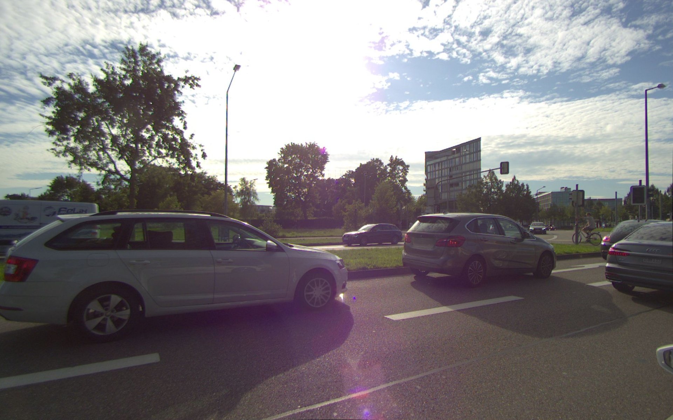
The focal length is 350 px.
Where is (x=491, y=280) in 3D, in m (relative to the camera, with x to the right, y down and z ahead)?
(3.48, 1.49, 7.88)

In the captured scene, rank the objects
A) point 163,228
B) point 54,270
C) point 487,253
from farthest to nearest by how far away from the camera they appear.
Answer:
point 487,253 > point 163,228 > point 54,270

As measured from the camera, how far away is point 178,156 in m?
20.3

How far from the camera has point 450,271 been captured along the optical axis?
23.9 ft

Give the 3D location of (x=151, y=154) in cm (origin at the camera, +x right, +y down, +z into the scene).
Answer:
(-1077, -319, 1985)

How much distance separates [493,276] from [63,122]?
63.7ft

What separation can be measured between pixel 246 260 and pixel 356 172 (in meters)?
75.1

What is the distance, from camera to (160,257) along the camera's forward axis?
13.8 feet

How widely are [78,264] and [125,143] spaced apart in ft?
64.6

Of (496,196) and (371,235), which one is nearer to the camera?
(371,235)

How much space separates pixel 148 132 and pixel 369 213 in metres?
24.7

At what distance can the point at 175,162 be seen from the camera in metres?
21.1

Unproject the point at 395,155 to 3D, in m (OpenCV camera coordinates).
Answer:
(12.57, -12.15, 76.98)

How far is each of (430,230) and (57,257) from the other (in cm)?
623

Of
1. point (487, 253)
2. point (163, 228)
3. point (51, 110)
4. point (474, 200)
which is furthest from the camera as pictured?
point (474, 200)

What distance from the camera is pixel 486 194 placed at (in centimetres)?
7719

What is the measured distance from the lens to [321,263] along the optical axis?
209 inches

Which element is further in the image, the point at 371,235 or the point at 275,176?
the point at 275,176

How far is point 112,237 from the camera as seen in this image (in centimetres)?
400

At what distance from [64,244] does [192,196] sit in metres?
81.8

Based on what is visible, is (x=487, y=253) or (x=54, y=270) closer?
(x=54, y=270)

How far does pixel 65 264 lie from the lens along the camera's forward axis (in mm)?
3782

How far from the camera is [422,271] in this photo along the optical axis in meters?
8.66
